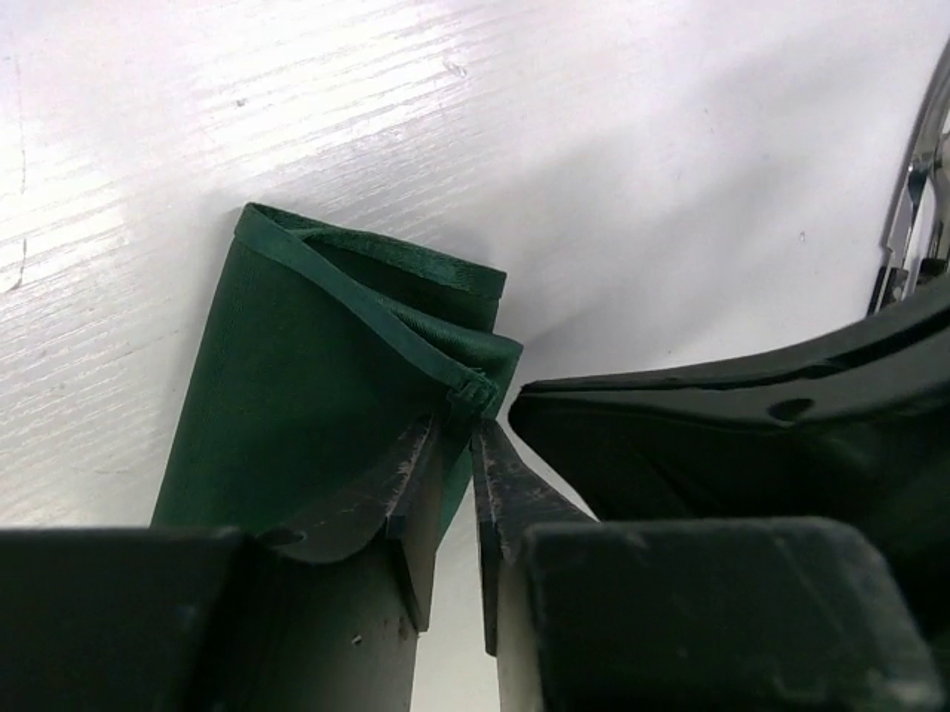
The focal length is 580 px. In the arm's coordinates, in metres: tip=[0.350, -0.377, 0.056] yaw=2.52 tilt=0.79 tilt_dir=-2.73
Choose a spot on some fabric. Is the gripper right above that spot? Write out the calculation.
Fabric: pixel (345, 334)
Going straight down, the gripper lands at: (426, 406)
Offset right in the picture: about -0.021 m
Offset up in the picture: about 0.022 m
Picture right, in the arm's axes = (cos(yaw), sin(yaw)) = (cos(2.52), sin(2.52)) = (-0.813, 0.582)
Picture up, in the arm's axes = (-sin(yaw), cos(yaw)) = (-0.582, -0.813)
Move = offset right * picture right + offset up * picture up = -0.021 * (-0.813, 0.582) + 0.022 * (-0.582, -0.813) = (0.004, -0.030) m
Target = tip + move = (0.350, -0.377) + (0.004, -0.030) = (0.354, -0.407) m
Length of the move = sqrt(0.004^2 + (-0.030)^2) = 0.030 m
Lined up (within 0.02 m)? 0.030 >= 0.02, so no
